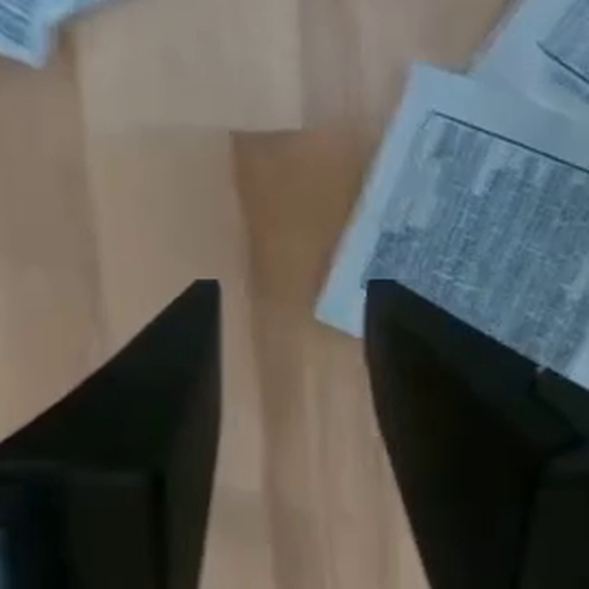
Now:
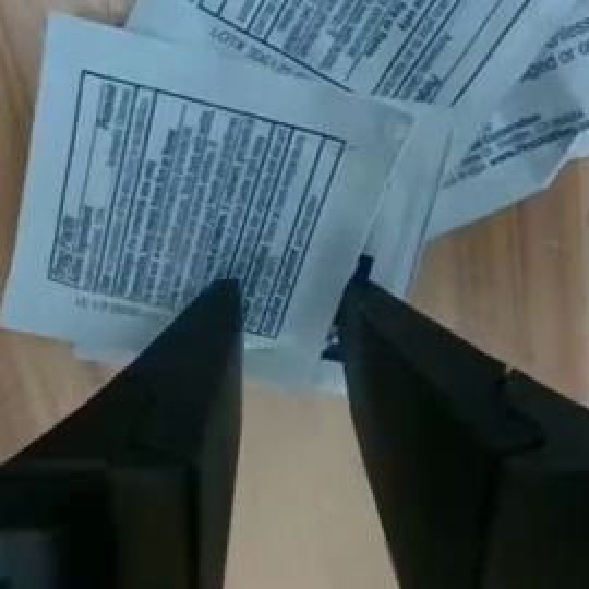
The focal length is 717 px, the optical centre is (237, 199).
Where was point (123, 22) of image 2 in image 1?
[470, 70]
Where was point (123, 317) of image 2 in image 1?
hidden
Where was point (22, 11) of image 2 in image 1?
[380, 45]
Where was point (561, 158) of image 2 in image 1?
out of view
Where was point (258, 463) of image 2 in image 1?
hidden
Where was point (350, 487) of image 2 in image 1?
out of view
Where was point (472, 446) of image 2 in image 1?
on the gripper
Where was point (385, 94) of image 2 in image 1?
out of view
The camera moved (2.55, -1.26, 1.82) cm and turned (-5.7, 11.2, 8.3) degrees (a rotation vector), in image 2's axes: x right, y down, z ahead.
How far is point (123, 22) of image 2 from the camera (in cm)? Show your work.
In image 1: (470, 70)
Lens distortion: small
Without the rotation = (470, 70) rotated by (5.7, -11.2, -8.3) degrees = (301, -20)
Disparity in x = 301 - 123 = 178 px
Pixels from centre = 301 - 237 = 64 px
Depth = (focal length * move right - pixels from centre * move ahead) / disparity = (717 * 2.55 - 64 * 1.82) / 178 = (1828.35 - 116.48) / 178 = 1711.87 / 178 = 9.6 cm
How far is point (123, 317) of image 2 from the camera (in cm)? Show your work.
In image 1: hidden, so can't triangulate
Depth by eye ~ 11.1 cm
